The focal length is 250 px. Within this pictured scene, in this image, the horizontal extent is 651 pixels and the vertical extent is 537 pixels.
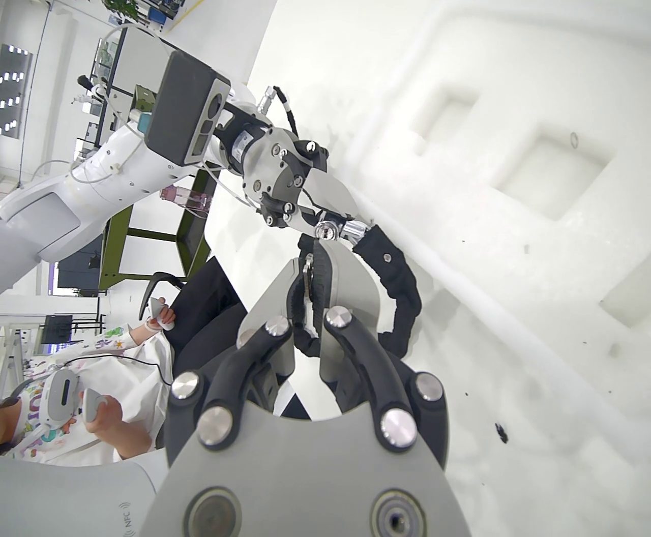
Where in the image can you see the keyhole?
[326,233]

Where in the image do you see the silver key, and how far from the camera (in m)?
[307, 271], 0.118 m

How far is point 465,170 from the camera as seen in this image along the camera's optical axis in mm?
186

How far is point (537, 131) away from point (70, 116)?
6.157 metres

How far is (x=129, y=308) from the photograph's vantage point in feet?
12.621

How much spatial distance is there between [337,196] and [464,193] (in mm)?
100

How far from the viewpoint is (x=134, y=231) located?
1.097 metres

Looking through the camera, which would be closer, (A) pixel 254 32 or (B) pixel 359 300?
(B) pixel 359 300

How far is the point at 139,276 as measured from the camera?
942 millimetres

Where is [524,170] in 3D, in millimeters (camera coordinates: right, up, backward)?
(146, 62, -164)

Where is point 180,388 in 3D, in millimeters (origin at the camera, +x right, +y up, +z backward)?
(-40, -38, -68)

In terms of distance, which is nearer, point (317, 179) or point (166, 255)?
point (317, 179)

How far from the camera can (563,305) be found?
13.9 centimetres

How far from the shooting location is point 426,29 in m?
0.206

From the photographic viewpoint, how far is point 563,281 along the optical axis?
0.459 feet

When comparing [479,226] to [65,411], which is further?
[65,411]

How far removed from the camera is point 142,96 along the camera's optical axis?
67.6 cm

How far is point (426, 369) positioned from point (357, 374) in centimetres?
19.3

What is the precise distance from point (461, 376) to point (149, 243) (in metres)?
4.320
